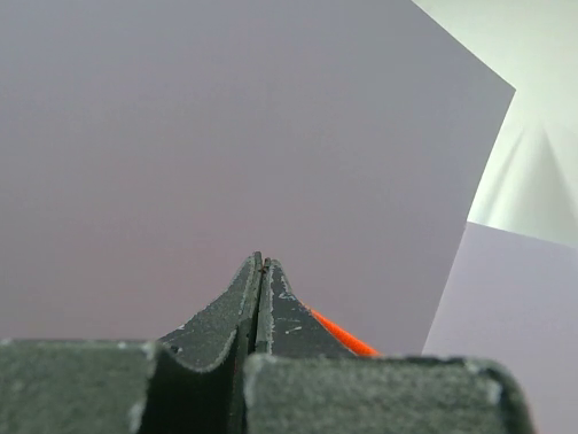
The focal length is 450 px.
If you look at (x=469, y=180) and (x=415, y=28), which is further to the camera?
(x=469, y=180)

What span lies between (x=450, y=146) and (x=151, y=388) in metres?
0.83

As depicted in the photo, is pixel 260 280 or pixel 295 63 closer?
pixel 260 280

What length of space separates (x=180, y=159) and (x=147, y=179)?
0.05m

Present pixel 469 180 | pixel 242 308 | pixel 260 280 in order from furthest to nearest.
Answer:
pixel 469 180 > pixel 260 280 > pixel 242 308

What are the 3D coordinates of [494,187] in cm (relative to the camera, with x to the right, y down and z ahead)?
(49.5, -7.0, 108.1)

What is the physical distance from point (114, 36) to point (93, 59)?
36 millimetres

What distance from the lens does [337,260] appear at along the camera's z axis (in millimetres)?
717

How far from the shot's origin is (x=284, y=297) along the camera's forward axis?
0.11m

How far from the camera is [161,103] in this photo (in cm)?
54.0

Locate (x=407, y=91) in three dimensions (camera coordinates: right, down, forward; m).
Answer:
(0.192, -0.203, 0.724)

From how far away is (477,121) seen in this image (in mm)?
818

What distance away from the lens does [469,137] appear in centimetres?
81.4

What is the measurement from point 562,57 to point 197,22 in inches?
37.55

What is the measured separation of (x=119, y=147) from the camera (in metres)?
0.53

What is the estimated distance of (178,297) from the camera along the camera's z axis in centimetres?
59.5

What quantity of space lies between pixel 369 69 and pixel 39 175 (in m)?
0.48

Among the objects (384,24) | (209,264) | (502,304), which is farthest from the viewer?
(502,304)

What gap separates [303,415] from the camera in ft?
0.10

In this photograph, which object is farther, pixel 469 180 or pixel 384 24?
pixel 469 180

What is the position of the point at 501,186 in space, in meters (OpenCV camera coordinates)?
(0.507, -0.073, 1.071)

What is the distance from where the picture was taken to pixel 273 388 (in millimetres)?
32

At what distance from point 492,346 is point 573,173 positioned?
413 millimetres
